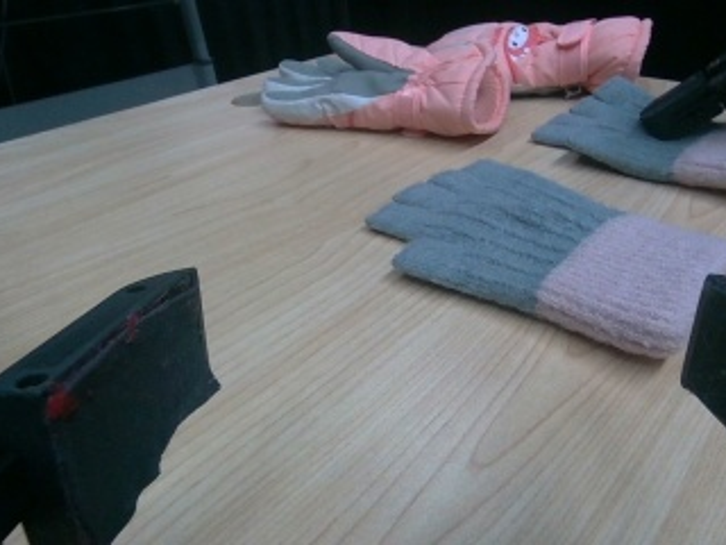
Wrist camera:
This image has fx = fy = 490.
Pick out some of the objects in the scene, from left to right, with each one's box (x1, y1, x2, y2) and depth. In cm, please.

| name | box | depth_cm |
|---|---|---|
| pink padded ski glove | [263, 32, 510, 136] | 36.0 |
| pink padded ski glove | [429, 16, 651, 93] | 38.2 |

